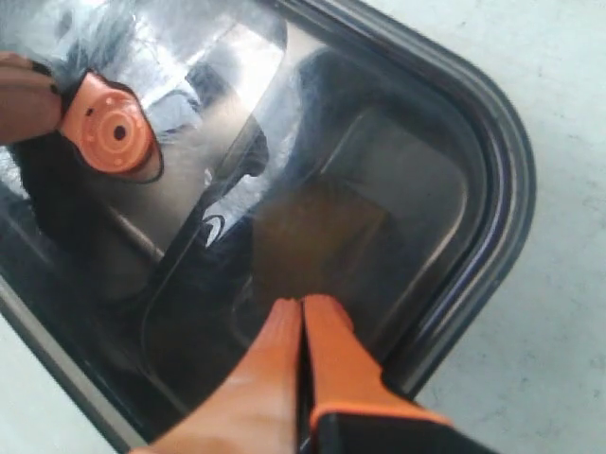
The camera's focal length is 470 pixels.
How far does the camera sit from pixel (291, 324)? Answer: 3.9 in
From this vantage point, how far off is pixel (591, 145)? Answer: 6.6 in
how far away is pixel (35, 376) from the camera in this shot Answer: 10.6 in
Any idea how far pixel (480, 289) is from pixel (35, 376)? Answer: 10.2 in
